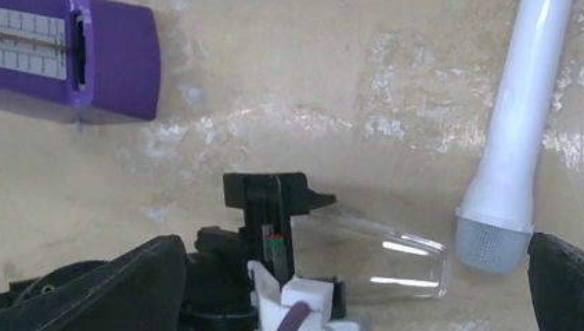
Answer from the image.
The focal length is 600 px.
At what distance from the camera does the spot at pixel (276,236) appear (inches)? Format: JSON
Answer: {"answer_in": 12.0}
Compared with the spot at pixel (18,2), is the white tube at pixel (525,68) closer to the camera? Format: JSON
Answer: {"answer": true}
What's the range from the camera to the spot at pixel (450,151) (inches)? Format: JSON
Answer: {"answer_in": 16.1}
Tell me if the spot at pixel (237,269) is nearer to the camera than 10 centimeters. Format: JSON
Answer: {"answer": false}
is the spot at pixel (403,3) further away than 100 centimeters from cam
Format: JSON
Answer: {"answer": false}
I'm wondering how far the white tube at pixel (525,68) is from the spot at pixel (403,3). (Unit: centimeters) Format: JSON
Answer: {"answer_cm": 10.7}
